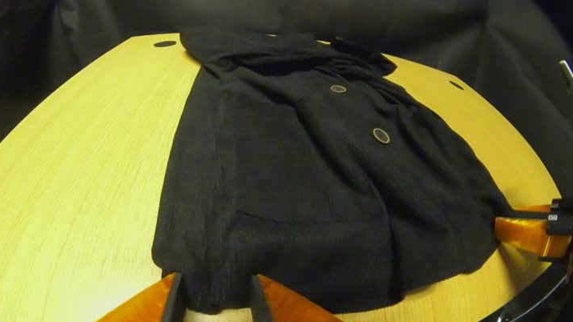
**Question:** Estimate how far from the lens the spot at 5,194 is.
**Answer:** about 4.4 inches

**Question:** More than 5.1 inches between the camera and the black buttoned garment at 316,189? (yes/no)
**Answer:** yes

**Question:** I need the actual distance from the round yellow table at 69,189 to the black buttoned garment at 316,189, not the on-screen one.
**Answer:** about 7.5 inches

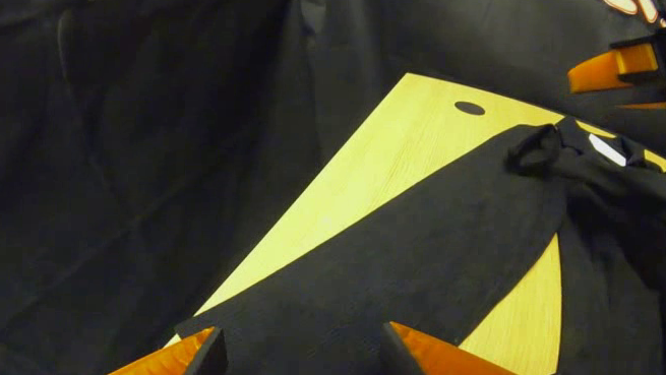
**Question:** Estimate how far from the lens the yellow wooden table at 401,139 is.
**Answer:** about 14.5 inches

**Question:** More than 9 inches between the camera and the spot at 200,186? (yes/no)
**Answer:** yes

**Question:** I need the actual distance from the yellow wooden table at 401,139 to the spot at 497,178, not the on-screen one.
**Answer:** about 4.9 inches

